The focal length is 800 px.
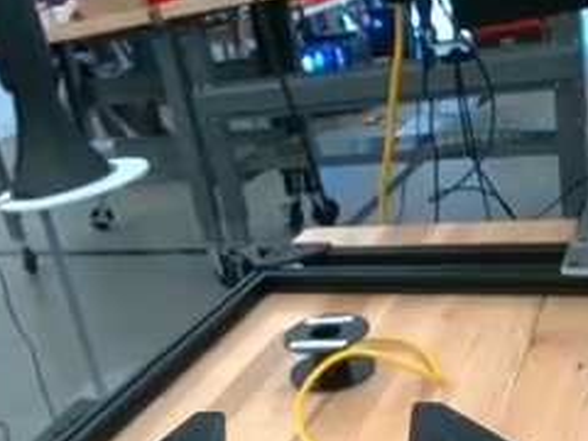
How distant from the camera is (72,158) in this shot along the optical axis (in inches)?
76.81

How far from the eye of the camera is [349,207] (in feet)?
10.188

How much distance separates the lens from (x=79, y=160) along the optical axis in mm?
1960

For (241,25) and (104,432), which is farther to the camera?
(241,25)

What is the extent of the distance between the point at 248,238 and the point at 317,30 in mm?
815

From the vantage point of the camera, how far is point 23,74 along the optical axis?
1.877 metres

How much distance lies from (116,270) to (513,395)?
2.859 m

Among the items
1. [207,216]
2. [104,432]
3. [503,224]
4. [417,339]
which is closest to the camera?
[104,432]

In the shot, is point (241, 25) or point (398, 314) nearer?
point (398, 314)

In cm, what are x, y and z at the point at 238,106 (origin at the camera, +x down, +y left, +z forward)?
(-36.2, 18.3, 262.4)

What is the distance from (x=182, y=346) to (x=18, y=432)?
5.332 feet

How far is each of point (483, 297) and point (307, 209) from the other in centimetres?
251.6

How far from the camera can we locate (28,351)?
103.33 inches

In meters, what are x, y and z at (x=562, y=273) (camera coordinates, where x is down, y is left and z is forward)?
(0.045, -0.221, 0.668)

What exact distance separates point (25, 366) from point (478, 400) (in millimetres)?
2220

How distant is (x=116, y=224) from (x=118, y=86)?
724 millimetres

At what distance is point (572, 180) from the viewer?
2.222m

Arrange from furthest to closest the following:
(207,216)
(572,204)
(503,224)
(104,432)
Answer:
1. (207,216)
2. (572,204)
3. (503,224)
4. (104,432)

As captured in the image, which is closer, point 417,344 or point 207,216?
point 417,344

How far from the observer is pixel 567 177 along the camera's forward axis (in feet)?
7.265

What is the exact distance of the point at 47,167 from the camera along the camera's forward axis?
1931mm

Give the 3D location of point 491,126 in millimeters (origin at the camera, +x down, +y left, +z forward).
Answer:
(-254, -541, 2267)

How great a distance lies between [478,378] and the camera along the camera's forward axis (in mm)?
571
